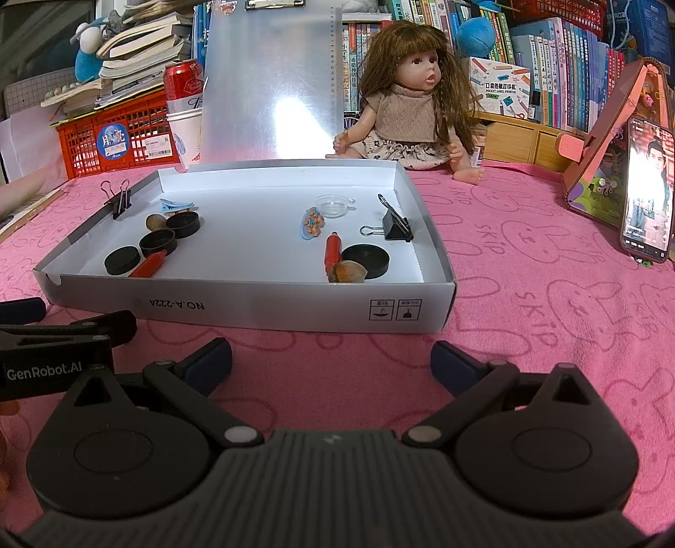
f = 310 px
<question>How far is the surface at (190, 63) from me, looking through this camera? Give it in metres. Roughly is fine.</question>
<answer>0.37 metres</answer>
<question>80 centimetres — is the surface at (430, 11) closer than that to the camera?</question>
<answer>Yep</answer>
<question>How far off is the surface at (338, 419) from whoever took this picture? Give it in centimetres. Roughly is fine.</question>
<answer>13 centimetres</answer>
